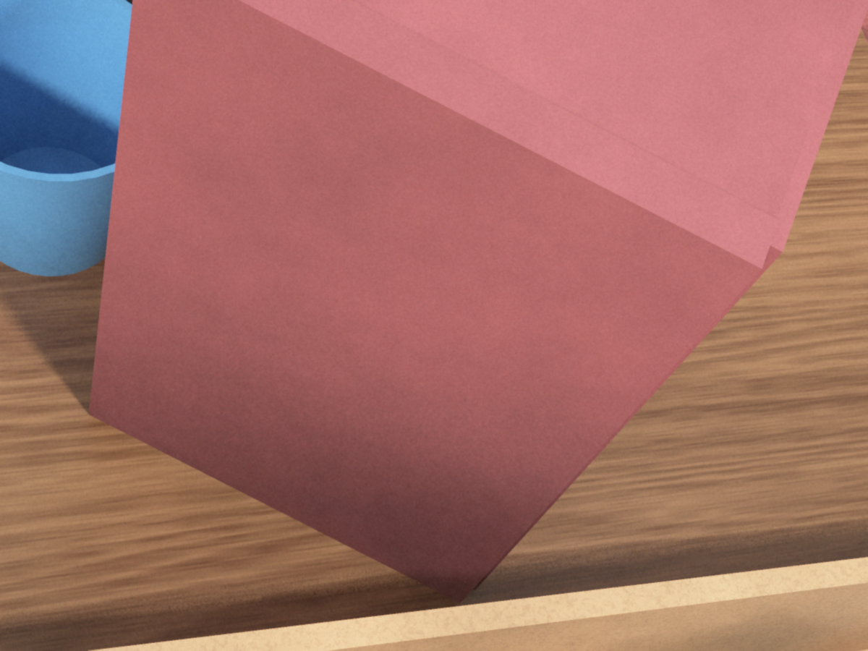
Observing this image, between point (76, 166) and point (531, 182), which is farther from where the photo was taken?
point (76, 166)

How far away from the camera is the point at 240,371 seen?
491 millimetres

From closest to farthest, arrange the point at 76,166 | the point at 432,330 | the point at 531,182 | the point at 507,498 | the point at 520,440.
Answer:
1. the point at 531,182
2. the point at 432,330
3. the point at 520,440
4. the point at 507,498
5. the point at 76,166

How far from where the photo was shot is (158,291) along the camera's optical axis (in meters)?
0.47

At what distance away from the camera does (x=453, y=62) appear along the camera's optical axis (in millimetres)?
348

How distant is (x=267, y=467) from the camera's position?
0.55 m

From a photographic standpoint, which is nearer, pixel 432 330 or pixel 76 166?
pixel 432 330

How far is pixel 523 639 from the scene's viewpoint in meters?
0.47

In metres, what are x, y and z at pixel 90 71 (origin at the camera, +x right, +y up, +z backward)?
(-0.138, 0.102, -0.583)

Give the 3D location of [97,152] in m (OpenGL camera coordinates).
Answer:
(-0.143, 0.073, -0.616)

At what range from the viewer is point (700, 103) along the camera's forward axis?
1.188 ft

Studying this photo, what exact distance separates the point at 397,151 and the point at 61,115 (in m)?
0.29

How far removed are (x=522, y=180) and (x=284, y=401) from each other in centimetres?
17.3

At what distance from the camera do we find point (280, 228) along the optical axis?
41.1 cm

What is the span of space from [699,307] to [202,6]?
0.466 ft

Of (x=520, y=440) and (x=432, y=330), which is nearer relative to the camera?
(x=432, y=330)

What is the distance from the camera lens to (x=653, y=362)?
1.281 ft

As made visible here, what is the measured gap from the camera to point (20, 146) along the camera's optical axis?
61.2 cm

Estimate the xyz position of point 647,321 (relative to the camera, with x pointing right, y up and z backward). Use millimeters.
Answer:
(55, 1, -377)

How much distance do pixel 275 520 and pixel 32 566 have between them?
3.68 inches

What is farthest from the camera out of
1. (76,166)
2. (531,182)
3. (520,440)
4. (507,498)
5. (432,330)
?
(76,166)

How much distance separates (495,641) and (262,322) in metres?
0.12

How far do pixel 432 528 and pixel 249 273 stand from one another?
0.460 feet
